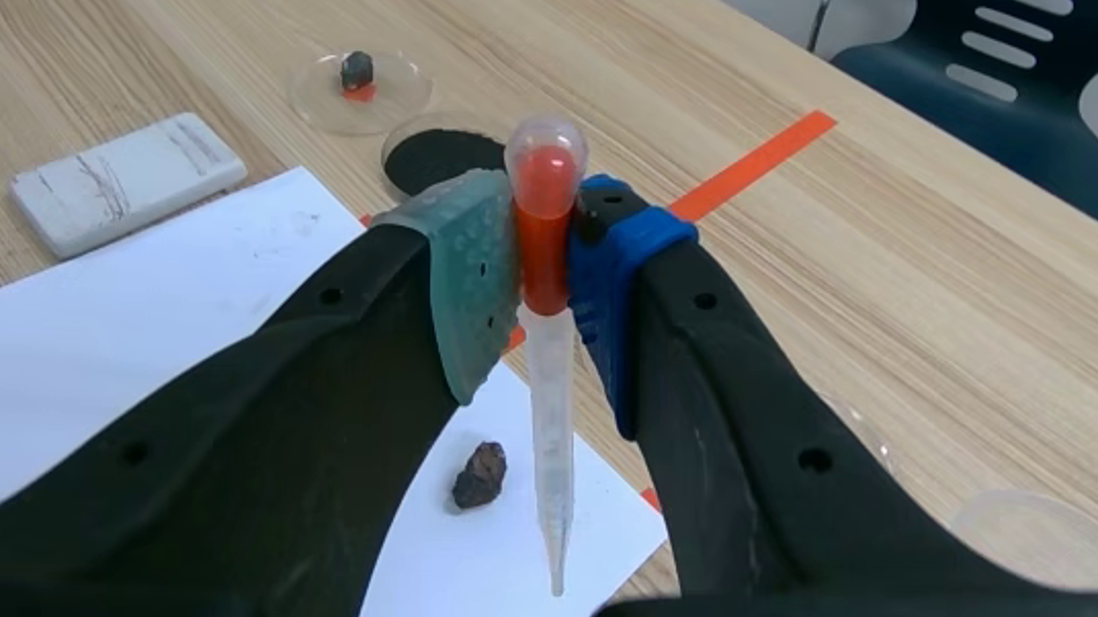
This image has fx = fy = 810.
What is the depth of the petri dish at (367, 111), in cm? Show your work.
Real size ≈ 9.1 cm
Edge pixels: (289, 93), (431, 93)
Size in pixels = 431 - 289 = 142 px
Distance from the camera = focal length × real size / size in pixels = 810 × 9.1 / 142 = 51.9 cm
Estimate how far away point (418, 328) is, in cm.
9.6
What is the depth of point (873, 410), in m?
0.412
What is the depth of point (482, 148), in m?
0.509
